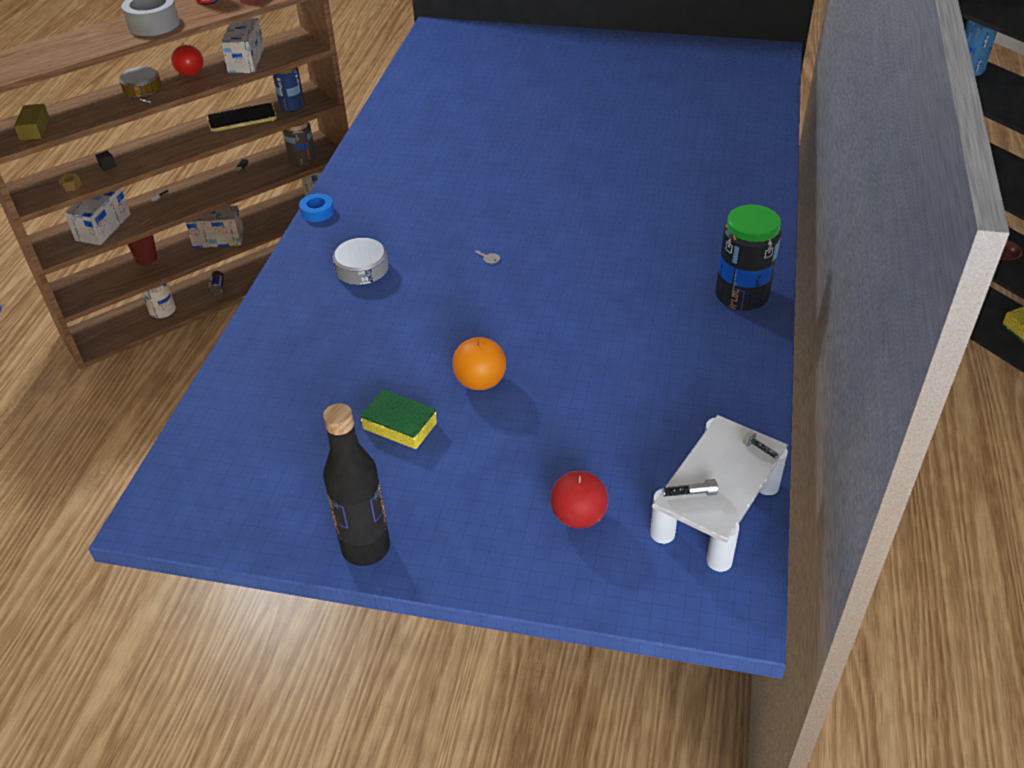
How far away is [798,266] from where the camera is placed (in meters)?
1.963

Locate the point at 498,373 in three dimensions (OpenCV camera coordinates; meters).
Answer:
(-0.018, -0.014, 1.397)

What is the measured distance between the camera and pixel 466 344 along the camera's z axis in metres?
1.401

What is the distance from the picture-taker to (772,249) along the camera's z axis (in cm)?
145.9

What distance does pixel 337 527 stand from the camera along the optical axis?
1.187 meters

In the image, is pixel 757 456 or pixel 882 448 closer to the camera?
pixel 882 448

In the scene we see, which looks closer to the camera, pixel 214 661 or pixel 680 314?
pixel 680 314

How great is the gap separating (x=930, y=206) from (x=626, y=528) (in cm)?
55.7

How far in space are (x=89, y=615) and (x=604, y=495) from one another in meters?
1.227

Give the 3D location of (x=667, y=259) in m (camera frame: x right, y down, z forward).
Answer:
(0.248, -0.198, 1.631)

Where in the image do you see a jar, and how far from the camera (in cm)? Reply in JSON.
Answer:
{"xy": [748, 257], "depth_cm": 146.0}

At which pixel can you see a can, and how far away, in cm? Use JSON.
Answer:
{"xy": [360, 261], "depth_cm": 159.2}

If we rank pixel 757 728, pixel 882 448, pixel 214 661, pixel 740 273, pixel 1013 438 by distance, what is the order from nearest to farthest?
1. pixel 882 448
2. pixel 740 273
3. pixel 757 728
4. pixel 214 661
5. pixel 1013 438

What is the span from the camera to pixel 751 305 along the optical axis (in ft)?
4.993

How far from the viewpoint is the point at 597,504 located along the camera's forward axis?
1216 millimetres

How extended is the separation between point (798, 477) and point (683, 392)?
0.253 metres

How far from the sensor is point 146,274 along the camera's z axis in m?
2.479

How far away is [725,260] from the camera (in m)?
1.492

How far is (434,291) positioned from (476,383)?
0.830 feet
